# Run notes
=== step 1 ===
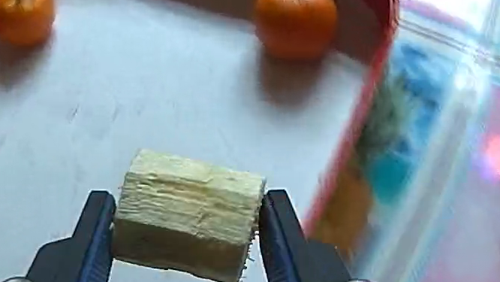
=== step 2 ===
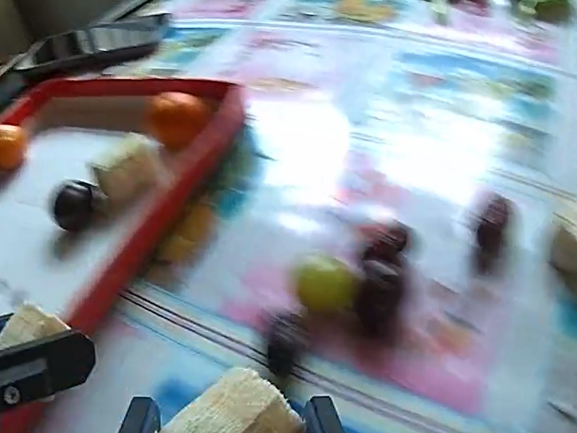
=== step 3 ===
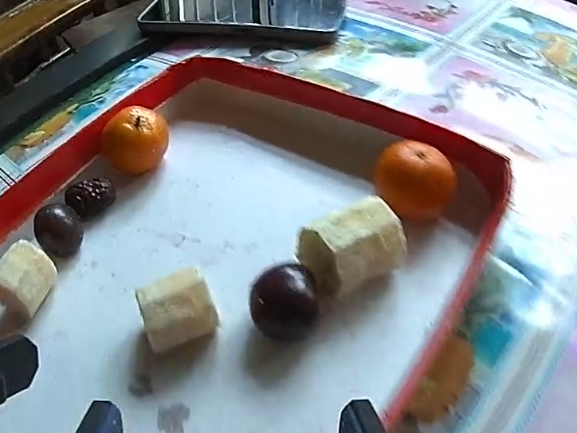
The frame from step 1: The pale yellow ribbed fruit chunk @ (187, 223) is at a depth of 0.105 m.
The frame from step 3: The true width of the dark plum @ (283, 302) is 0.025 m.
